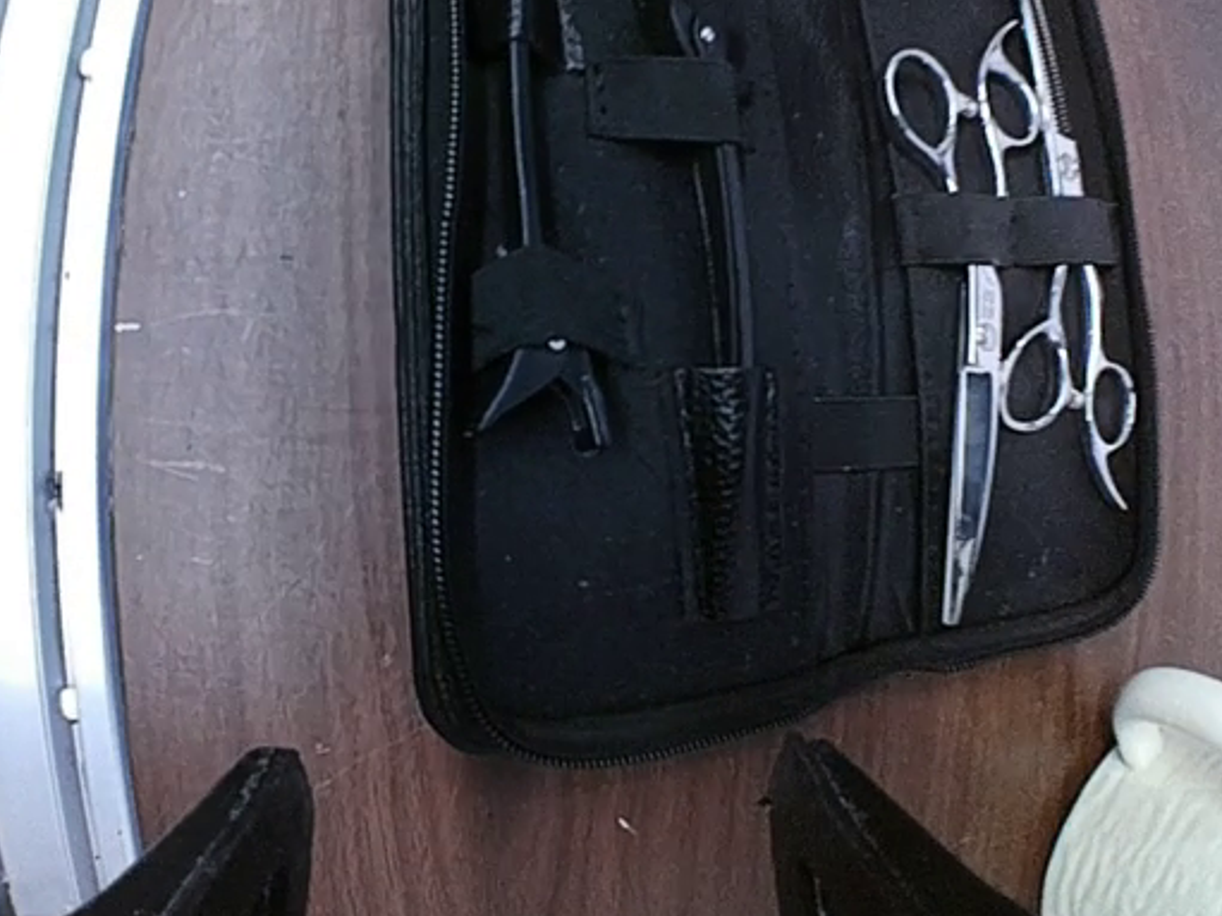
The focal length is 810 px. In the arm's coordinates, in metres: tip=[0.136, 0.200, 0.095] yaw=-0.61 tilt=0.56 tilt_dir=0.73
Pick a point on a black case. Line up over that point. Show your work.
Black case: at (594, 627)
Where the gripper would land: (499, 683)
Gap right in the image: about 0.020 m
Gap up in the image: about 0.009 m
Image right, in the arm's axes = (cos(yaw), sin(yaw)) = (cos(-0.61), sin(-0.61)) = (0.820, -0.573)
Image up, in the arm's axes = (-sin(yaw), cos(yaw)) = (0.573, 0.820)
Move = gap right * image right + gap up * image up = 0.020 * (0.820, -0.573) + 0.009 * (0.573, 0.820) = (0.022, -0.004) m
Goal = tip + move = (0.136, 0.200) + (0.022, -0.004) = (0.158, 0.196) m
Length of the move = sqrt(0.022^2 + (-0.004)^2) = 0.022 m
Lined up already (within 0.02 m)? 0.022 >= 0.02, so no
